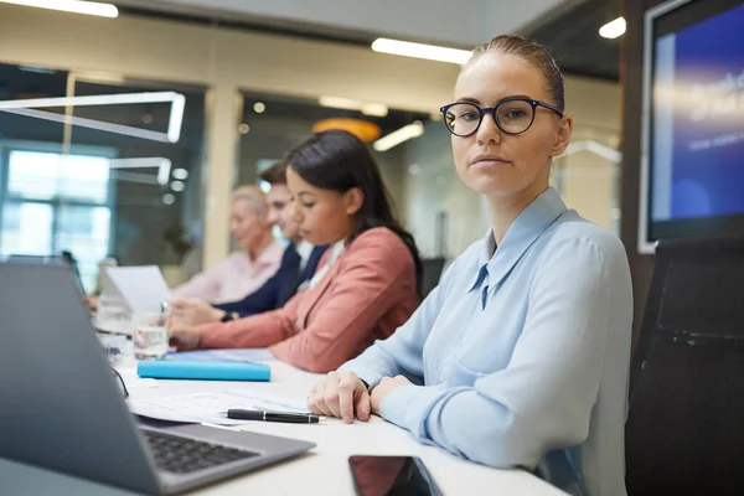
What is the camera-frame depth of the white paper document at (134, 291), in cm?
247.3
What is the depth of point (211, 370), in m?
1.376
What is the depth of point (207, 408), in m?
1.080
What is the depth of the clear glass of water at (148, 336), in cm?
172.2
